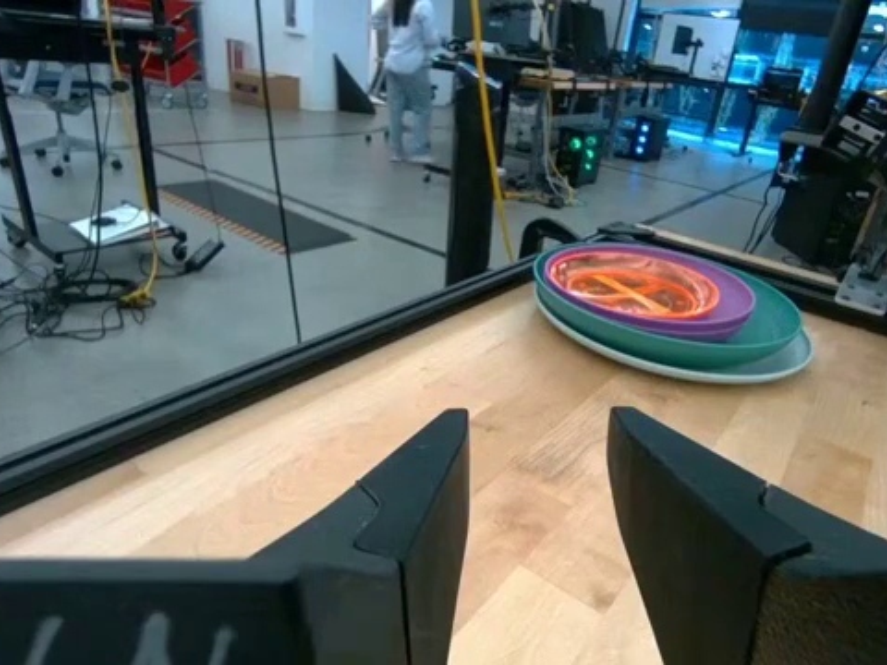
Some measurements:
Operator: Relative to the hand, does the purple plate seen at (710,329) fall on the left or right?
Robot: right
Operator: With 0.7 metres more along my pointing direction, would I still be short of the purple plate seen at (710,329)?
Robot: no
